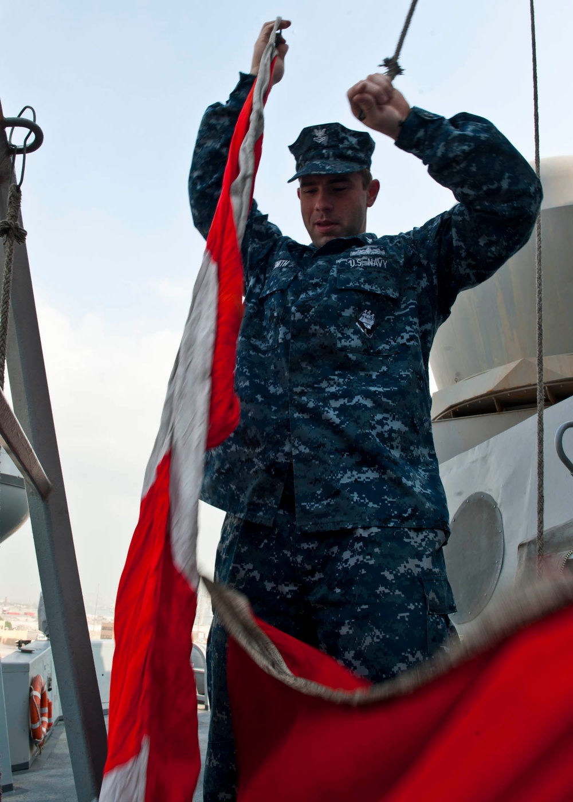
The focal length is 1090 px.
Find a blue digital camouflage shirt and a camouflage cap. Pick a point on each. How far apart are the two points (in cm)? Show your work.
Blue digital camouflage shirt: pixel (356, 332), depth ~ 223.3 cm
Camouflage cap: pixel (330, 150), depth ~ 245.5 cm
Offset across the image ~ 42.5 cm
Depth offset = 245.5 - 223.3 = 22.2 cm
Distance = sqrt(offset across the image**2 + depth offset**2) = sqrt(42.5**2 + 22.2**2) = 47.9 cm
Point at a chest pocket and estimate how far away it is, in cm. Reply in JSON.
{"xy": [368, 311], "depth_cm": 226.0}
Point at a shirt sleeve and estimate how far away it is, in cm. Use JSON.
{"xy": [478, 198], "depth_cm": 220.7}
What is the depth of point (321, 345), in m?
2.226
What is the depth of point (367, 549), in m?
2.032
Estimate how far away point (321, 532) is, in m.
2.072
